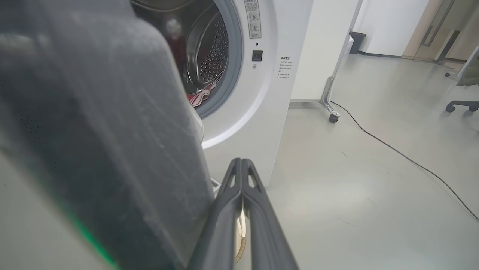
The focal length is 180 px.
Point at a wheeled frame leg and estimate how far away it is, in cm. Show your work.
Pixel: (335, 115)
Edges: (325, 85), (332, 122)
Size in pixels = √((332 − 325)² + (122 − 85)²) = 38 px
True size ≈ 24.0 cm
Depth = focal length × true size / size in pixels = 180 × 24.0 / 38 = 113.7 cm
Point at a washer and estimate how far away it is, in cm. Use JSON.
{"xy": [241, 111], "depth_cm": 46.1}
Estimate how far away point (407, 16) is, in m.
2.334
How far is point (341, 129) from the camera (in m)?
1.067
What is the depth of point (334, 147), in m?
0.922
